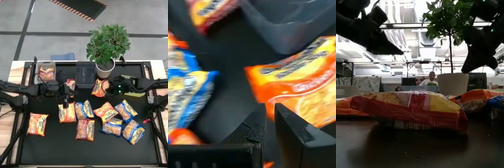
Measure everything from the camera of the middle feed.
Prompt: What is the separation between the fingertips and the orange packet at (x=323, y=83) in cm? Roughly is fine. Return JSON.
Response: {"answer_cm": 10}

